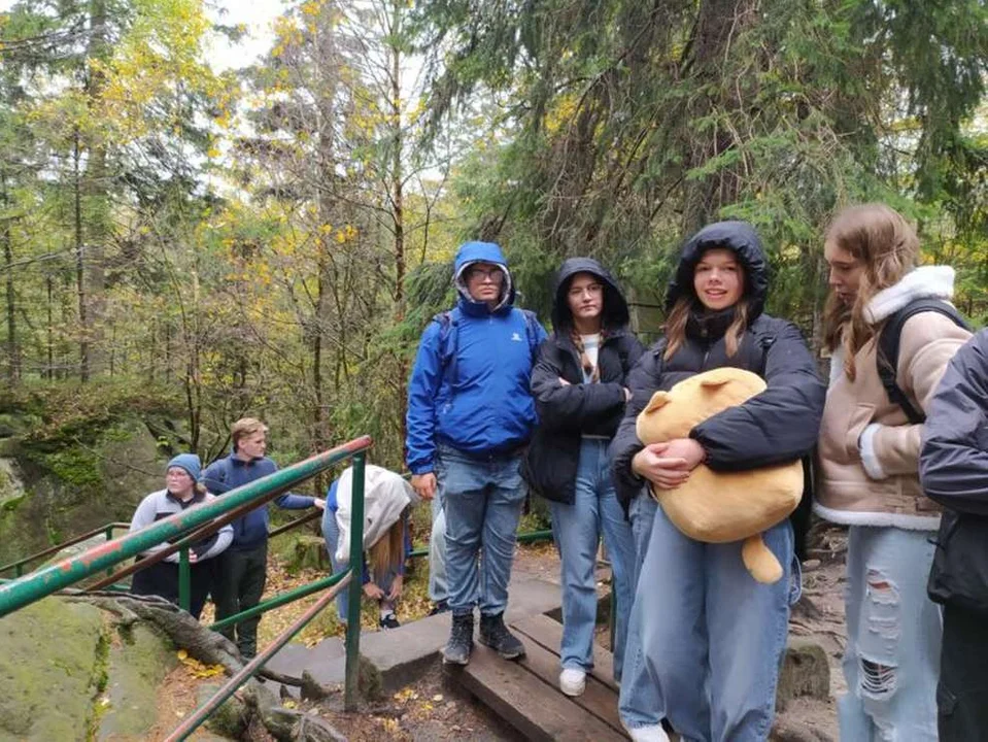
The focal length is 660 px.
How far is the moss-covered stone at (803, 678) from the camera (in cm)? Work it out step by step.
Endpoints: (815, 640), (777, 711)
Real size: about 39.7 cm
Apparent size = sqrt((815 - 777)^2 + (711 - 640)^2) = 81 px
Depth = focal length * real size / apparent size = 660 * 39.7 / 81 = 323.5 cm
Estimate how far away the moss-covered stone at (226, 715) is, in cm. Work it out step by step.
Endpoints: (195, 696), (249, 723)
Real size: about 23.5 cm
Apparent size = sqrt((249 - 195)^2 + (723 - 696)^2) = 60 px
Depth = focal length * real size / apparent size = 660 * 23.5 / 60 = 258.5 cm
